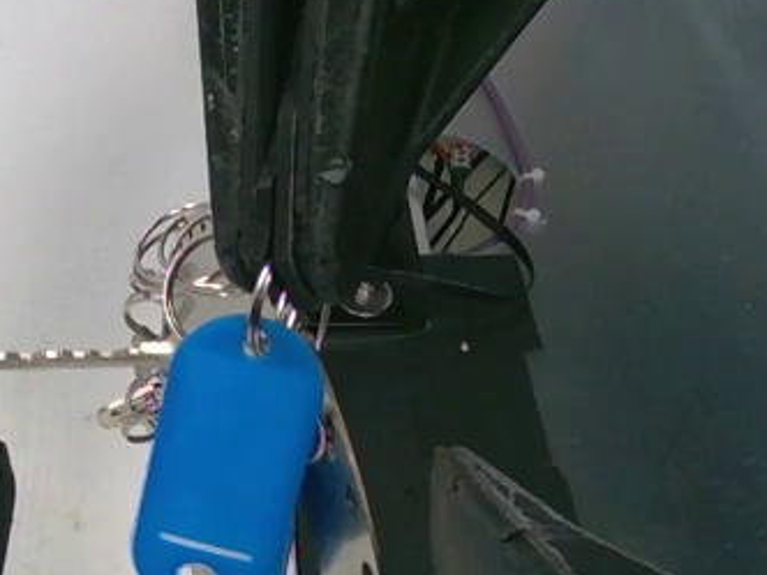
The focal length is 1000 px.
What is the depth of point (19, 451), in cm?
47.1
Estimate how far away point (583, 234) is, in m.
0.571
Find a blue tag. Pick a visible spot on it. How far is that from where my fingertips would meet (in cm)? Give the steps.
Where the fingertips would meet: pixel (216, 463), depth ≈ 14.9 cm
Blue tag: pixel (239, 400), depth ≈ 13.4 cm
Forward = object depth - fingertip depth = 13.4 - 14.9 = -1.5 cm
Right of the fingertips ≈ 0.4 cm
Down from the fingertips ≈ -1.0 cm
Total distance = sqrt(forward^2 + right^2 + down^2) = sqrt((-1.5)^2 + 0.4^2 + (-1.0)^2) = 1.8 cm
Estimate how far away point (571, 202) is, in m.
0.585
